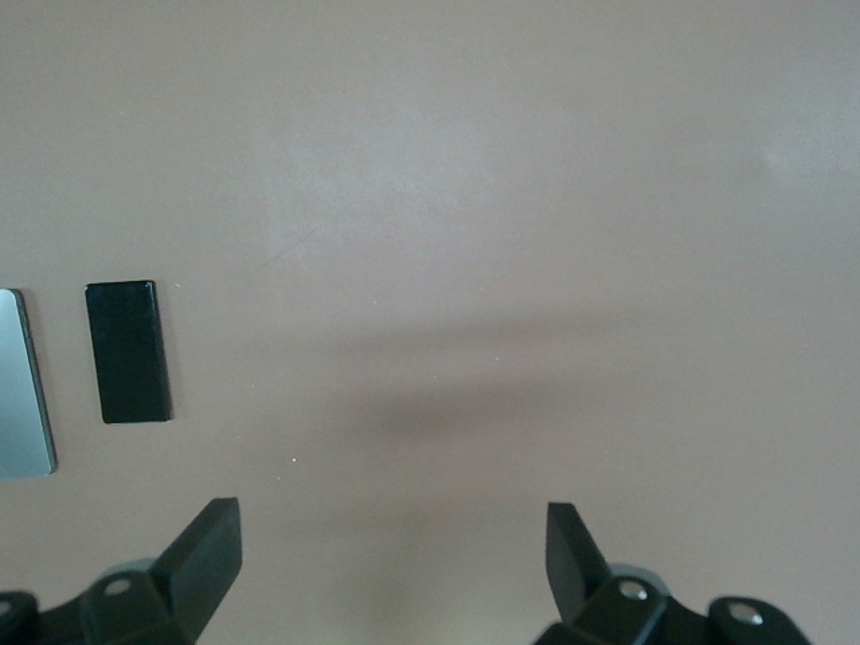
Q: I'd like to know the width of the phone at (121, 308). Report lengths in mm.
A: I'd say 75 mm.
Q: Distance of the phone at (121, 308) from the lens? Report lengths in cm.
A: The phone at (121, 308) sits about 55.7 cm away.
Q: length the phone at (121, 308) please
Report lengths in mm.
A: About 155 mm, I think.
